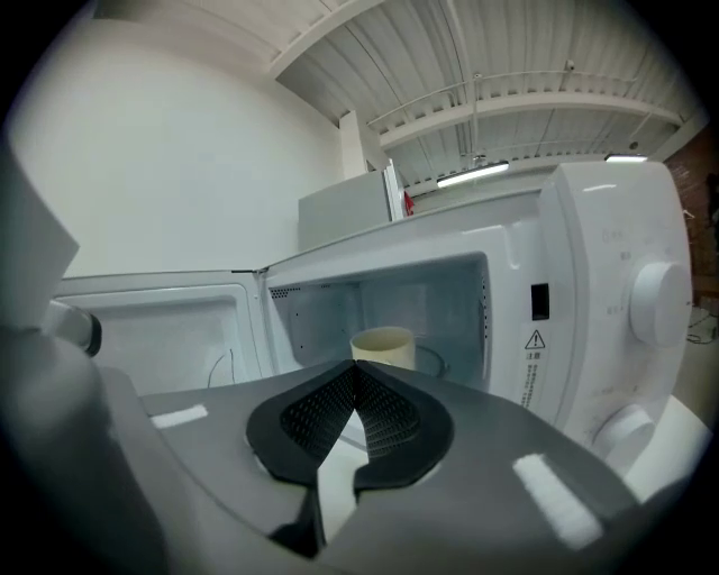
Query: Which is nearer to the camera, would you say: point (301, 153) or point (317, 400)?
Result: point (317, 400)
Query: In terms of distance to the camera, which is greater: point (476, 245) or point (269, 308)?
Result: point (269, 308)
Query: How far does the camera sit from point (349, 143)? In mm, please.
Result: 1380 millimeters
Query: Is the camera more than 2000 millimeters away from point (352, 176)? True or false?
Result: false
